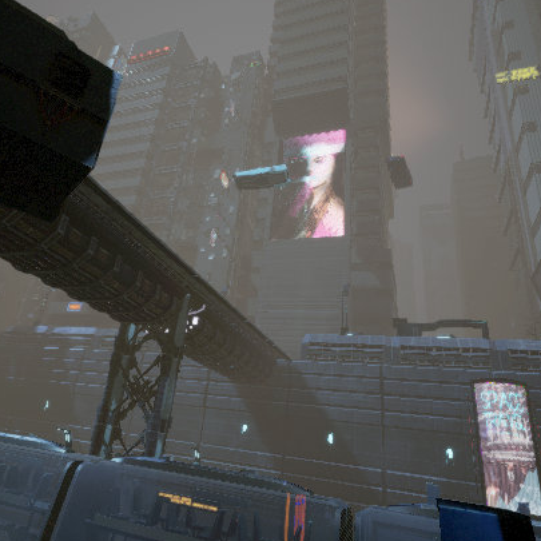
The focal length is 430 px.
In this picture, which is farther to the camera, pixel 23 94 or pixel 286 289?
pixel 286 289

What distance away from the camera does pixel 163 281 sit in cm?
1664

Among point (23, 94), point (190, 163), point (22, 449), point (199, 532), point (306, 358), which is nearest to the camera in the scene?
point (23, 94)

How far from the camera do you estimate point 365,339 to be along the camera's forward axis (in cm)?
3008

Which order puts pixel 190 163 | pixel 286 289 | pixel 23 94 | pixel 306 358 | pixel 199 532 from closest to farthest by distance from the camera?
pixel 23 94 → pixel 199 532 → pixel 306 358 → pixel 286 289 → pixel 190 163

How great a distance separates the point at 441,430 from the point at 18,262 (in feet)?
78.7

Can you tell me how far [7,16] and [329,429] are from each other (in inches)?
1097

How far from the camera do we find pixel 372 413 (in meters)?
27.4

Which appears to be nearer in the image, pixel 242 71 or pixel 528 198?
pixel 528 198

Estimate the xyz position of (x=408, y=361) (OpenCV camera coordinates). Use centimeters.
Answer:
(858, 569, 2858)

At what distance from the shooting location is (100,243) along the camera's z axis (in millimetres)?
13550

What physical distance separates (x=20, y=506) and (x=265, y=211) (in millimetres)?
42985

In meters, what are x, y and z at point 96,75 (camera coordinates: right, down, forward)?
(-1.84, -2.06, 4.24)

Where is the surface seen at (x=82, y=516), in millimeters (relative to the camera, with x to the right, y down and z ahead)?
(-5840, 7522, 13040)

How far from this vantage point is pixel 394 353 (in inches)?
1137

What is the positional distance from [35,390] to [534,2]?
73.8 meters

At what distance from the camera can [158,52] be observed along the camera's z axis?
6512cm

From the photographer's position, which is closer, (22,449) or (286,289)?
(22,449)

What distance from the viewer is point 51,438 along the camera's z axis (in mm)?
33095

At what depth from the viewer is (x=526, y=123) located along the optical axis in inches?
2131

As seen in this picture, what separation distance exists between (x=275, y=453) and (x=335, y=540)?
18.9 m

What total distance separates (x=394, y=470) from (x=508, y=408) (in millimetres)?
7231

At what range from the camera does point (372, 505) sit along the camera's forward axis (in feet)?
84.2
